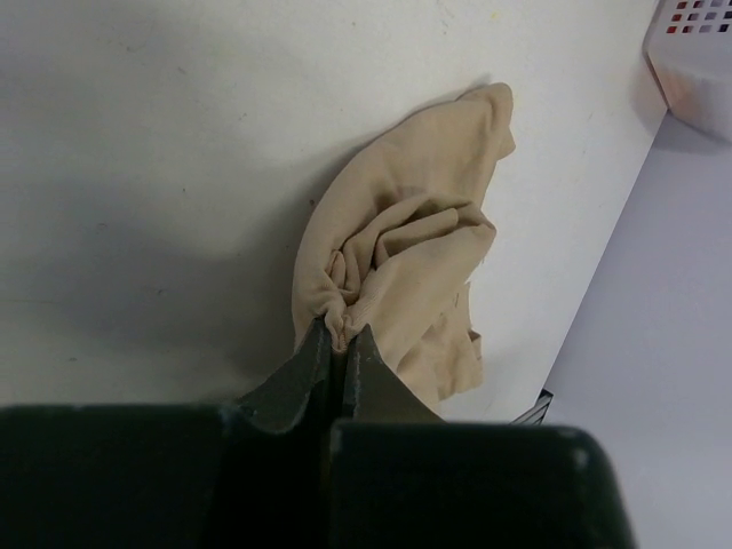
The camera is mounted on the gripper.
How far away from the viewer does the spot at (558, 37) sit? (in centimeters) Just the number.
31.1

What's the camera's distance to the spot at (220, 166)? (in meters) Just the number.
0.166

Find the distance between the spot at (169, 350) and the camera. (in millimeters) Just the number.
182

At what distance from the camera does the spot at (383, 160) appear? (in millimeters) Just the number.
209

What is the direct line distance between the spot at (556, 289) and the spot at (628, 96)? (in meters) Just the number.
0.231

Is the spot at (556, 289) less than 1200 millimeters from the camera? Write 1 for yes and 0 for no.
1

